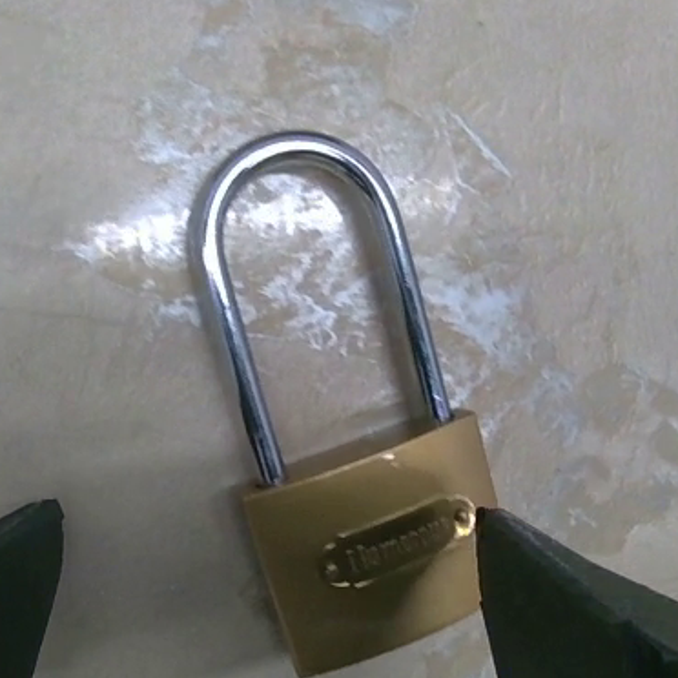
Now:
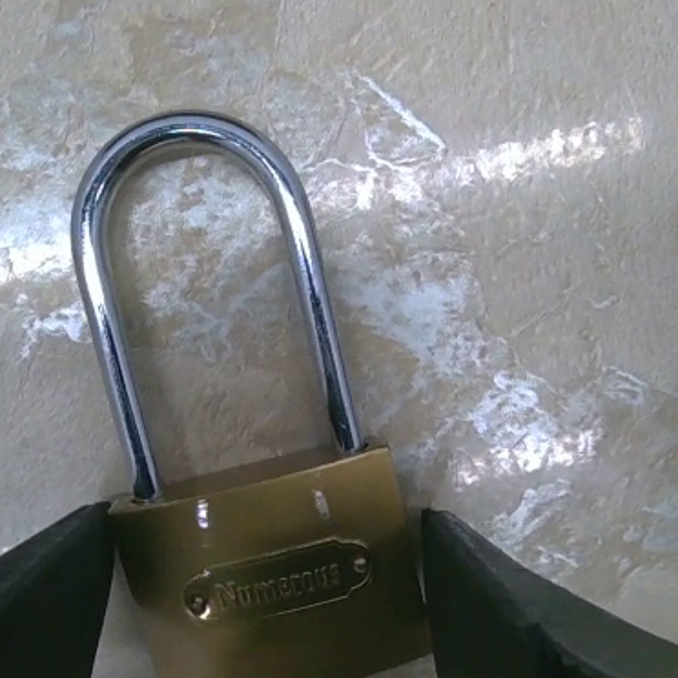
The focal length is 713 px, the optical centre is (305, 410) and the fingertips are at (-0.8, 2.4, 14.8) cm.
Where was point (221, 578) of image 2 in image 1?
[351, 544]
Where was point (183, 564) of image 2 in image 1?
[317, 534]
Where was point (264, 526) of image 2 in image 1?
[382, 493]
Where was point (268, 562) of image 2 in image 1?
[389, 521]
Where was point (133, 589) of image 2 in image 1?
[269, 562]
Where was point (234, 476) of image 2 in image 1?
[344, 453]
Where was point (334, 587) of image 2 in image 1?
[443, 539]
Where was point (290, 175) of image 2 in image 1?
[394, 194]
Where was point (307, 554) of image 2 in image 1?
[420, 513]
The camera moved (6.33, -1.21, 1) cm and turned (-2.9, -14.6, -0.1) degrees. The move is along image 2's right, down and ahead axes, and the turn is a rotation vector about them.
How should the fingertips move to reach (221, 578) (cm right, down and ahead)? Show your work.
Same point in image 1: (351, 544)
Lens distortion: small
With the camera's turn undone = (351, 544) rotated by (2.9, 14.6, 0.1) degrees = (539, 513)
Shift in x = 539 - 221 = 318 px
Pixels from centre = 539 - 305 = 234 px
Depth = (focal length · move right - pixels from centre · move ahead) / shift = (713 · 6.33 - 234 · 1) / 318 = (4513.29 - 234) / 318 = 4279.29 / 318 = 13.5 cm
Right of the camera = (x - centre x) · depth / focal length = (221 - 305) · 13.5 / 713 = -1.6 cm
Down from the camera = (y - centre y) · depth / focal length = (578 - 410) · 13.5 / 713 = 3.2 cm
Offset = (right, down, depth) - fingertips = (-1.6, 3.2, 13.5) - (-0.8, 2.4, 14.8) = (-0.8, 0.8, -1.3) cm
If I closed now, would that point be between the fingertips? yes
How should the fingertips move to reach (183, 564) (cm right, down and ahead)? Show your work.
Same point in image 1: (317, 534)
Lens distortion: small
With the camera's turn undone = (317, 534) rotated by (2.9, 14.6, 0.1) degrees = (503, 501)
Shift in x = 503 - 183 = 320 px
Pixels from centre = 503 - 305 = 198 px
Depth = (focal length · move right - pixels from centre · move ahead) / shift = (713 · 6.33 - 198 · 1) / 320 = (4513.29 - 198) / 320 = 4315.29 / 320 = 13.5 cm
Right of the camera = (x - centre x) · depth / focal length = (183 - 305) · 13.5 / 713 = -2.3 cm
Down from the camera = (y - centre y) · depth / focal length = (564 - 410) · 13.5 / 713 = 2.9 cm
Offset = (right, down, depth) - fingertips = (-2.3, 2.9, 13.5) - (-0.8, 2.4, 14.8) = (-1.5, 0.5, -1.3) cm
If I closed now, would that point be between the fingertips? yes
